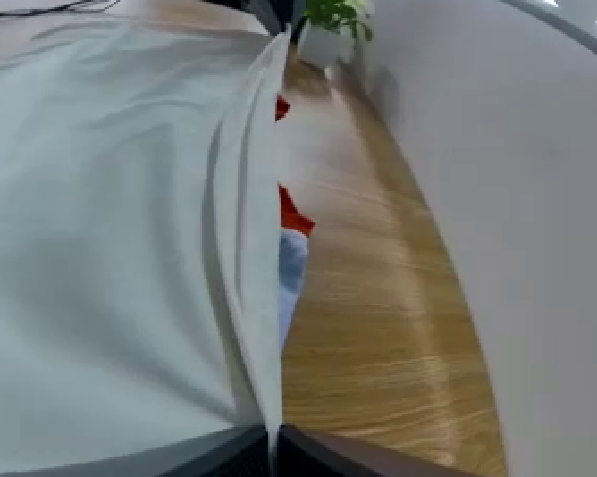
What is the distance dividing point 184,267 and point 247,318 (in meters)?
0.041

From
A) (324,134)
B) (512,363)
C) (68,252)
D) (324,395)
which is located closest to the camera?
(68,252)

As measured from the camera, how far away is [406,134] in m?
0.370

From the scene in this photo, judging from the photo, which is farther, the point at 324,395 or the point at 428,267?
the point at 428,267

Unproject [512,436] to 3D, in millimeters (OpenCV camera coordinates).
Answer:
(184, 153, 154)

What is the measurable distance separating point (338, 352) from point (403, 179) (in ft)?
0.804

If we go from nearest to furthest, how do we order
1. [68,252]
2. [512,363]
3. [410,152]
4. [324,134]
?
1. [68,252]
2. [512,363]
3. [324,134]
4. [410,152]

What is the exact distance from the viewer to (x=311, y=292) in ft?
0.539

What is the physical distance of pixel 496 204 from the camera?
0.765 ft

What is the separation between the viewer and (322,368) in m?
0.136

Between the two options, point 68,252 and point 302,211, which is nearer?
point 68,252

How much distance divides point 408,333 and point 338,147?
206 millimetres

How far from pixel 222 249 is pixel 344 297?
85mm

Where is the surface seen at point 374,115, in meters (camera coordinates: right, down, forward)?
(0.120, -0.198, 0.422)

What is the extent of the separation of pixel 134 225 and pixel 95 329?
0.204 feet

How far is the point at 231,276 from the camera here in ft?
0.434

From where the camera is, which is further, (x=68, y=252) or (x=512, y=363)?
(x=512, y=363)

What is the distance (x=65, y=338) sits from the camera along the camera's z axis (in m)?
0.083

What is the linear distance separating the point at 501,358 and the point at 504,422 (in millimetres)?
56

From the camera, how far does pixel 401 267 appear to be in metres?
0.219

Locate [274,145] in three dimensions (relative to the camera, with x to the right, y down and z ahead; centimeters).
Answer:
(-2.1, -8.3, 24.1)

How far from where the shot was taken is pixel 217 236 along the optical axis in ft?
0.466

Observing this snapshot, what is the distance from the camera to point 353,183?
0.864 feet
